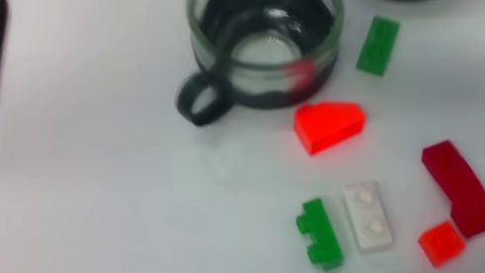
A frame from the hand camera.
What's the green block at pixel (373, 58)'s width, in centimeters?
1.5 cm.
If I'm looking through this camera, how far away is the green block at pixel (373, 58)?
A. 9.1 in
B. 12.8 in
B.
